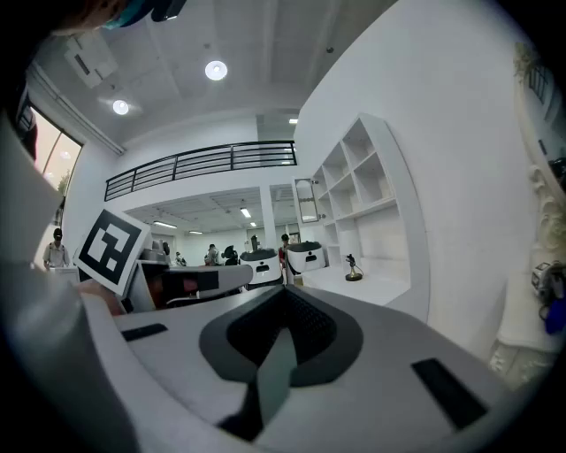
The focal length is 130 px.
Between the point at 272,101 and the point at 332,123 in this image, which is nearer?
the point at 332,123

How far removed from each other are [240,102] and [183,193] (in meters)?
2.820

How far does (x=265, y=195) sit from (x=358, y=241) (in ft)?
6.466

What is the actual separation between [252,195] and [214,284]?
3.682m

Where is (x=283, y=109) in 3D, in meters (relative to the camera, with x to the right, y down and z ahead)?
(-0.055, -3.365, 3.251)

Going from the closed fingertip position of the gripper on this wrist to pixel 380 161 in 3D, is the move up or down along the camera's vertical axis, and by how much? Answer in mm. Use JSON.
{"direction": "up", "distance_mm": 414}

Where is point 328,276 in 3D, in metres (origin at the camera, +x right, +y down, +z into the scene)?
(0.390, 0.485, 1.124)

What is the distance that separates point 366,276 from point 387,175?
0.744m

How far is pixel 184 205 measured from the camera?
328.0 cm

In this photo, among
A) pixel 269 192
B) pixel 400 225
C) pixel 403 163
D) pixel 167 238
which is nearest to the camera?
pixel 403 163

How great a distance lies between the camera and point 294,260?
1.866 m

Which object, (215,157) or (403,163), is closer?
(403,163)

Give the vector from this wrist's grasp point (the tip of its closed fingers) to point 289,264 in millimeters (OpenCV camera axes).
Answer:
(73, 569, 1847)

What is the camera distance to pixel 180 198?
243.7 cm

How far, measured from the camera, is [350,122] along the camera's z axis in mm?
1087

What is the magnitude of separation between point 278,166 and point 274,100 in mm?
2133

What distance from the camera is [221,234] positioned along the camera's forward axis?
18.048 ft

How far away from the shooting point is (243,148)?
302.5cm

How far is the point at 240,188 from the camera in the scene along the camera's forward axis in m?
2.640

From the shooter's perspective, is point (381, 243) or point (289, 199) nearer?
point (381, 243)

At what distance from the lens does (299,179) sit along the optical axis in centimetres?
159.8

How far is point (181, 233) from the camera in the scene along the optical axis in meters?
5.177

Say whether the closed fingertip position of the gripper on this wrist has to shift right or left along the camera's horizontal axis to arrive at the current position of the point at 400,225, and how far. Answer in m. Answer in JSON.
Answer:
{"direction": "right", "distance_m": 0.850}

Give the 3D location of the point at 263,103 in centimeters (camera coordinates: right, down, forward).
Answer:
(-59.2, -332.9, 294.8)

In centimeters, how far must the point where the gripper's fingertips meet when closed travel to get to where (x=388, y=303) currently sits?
70.6

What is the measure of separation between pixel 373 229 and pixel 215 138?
4.134 m

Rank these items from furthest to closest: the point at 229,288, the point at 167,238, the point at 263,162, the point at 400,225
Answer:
1. the point at 167,238
2. the point at 263,162
3. the point at 400,225
4. the point at 229,288
